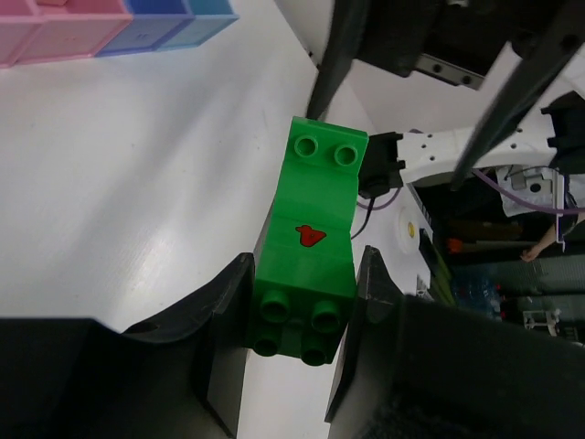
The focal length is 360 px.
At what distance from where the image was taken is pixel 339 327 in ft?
0.367

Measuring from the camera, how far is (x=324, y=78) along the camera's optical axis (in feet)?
0.650

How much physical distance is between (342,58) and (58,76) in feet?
0.854

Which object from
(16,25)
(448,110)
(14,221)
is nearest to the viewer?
(16,25)

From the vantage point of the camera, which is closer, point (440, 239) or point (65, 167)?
point (65, 167)

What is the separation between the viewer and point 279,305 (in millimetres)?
111

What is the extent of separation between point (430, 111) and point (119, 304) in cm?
73.5

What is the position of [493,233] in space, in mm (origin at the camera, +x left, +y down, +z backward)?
(-2329, 125, -4141)

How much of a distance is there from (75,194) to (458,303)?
4.415 m

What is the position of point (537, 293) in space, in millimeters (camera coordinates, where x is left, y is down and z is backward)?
(-2812, 808, -4087)

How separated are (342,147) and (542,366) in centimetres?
11.3

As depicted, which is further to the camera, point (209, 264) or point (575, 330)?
point (575, 330)

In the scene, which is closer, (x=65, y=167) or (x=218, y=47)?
(x=65, y=167)

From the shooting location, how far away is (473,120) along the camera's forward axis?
789 mm

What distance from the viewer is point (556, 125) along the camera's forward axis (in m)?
0.454

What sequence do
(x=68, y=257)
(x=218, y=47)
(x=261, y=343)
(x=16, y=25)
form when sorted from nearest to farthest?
(x=261, y=343) → (x=16, y=25) → (x=68, y=257) → (x=218, y=47)

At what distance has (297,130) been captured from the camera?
14.3 cm

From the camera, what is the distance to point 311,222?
13.6cm

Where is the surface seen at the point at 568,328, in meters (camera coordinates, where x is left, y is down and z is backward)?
(-3.244, 1.246, -4.180)

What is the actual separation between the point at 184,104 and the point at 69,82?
12.6 centimetres

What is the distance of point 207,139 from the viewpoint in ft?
1.452

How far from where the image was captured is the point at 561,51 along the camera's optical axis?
0.166 meters

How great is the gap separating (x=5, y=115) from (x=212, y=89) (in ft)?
0.786
